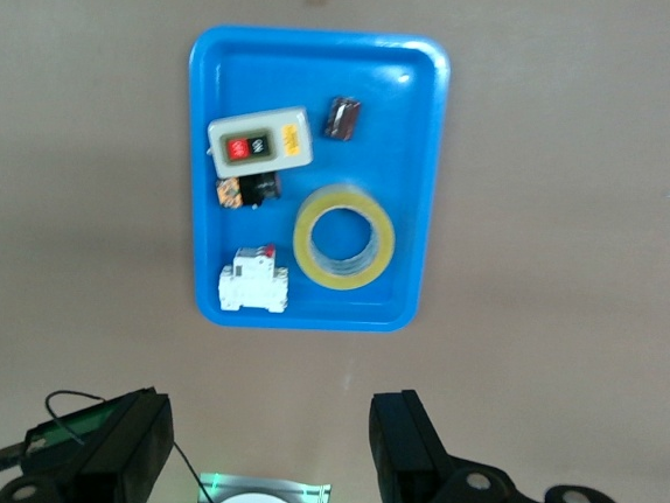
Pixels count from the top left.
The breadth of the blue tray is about 0.262 m.
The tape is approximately 0.109 m in width.
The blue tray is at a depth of 0.483 m.
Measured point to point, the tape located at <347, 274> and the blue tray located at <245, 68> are 0.251 m apart.
